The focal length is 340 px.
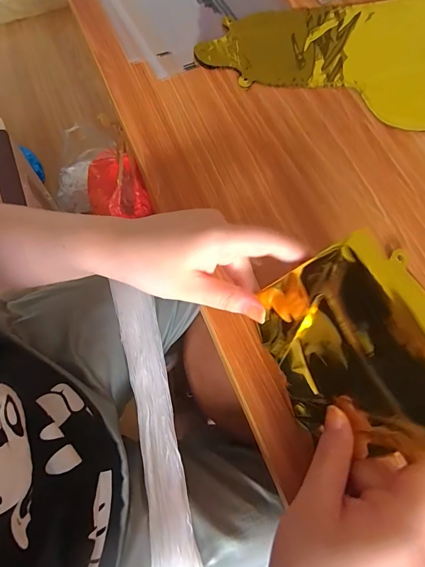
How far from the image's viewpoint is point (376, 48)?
15.42 inches

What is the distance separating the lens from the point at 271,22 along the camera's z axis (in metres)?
0.385

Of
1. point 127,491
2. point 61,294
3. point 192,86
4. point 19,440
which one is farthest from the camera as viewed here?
point 61,294

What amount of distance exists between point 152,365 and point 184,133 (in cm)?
31.3

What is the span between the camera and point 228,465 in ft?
1.663

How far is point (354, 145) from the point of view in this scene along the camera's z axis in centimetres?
35.4

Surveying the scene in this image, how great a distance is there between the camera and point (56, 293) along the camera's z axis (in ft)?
1.590

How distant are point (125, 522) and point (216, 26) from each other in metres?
0.594

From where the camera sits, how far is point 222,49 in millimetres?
367

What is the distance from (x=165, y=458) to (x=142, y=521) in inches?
2.70

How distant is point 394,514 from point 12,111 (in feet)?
6.354

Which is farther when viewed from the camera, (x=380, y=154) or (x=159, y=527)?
(x=159, y=527)

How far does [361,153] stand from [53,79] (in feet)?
5.287

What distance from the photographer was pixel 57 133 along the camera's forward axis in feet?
5.189

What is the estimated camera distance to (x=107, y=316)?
1.539 feet

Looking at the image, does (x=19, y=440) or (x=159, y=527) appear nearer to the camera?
(x=19, y=440)

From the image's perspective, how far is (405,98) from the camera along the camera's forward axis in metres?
0.368

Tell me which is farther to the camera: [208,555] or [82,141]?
[82,141]

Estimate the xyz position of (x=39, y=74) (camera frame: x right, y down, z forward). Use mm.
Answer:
(-793, -955, 1409)

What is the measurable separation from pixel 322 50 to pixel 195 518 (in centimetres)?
58.8

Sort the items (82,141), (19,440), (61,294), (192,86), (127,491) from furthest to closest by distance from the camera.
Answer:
1. (82,141)
2. (61,294)
3. (127,491)
4. (192,86)
5. (19,440)

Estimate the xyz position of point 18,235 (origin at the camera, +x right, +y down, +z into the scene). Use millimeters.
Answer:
(-178, -45, 290)

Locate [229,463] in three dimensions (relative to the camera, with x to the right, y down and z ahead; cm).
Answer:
(2.1, 25.8, 51.0)
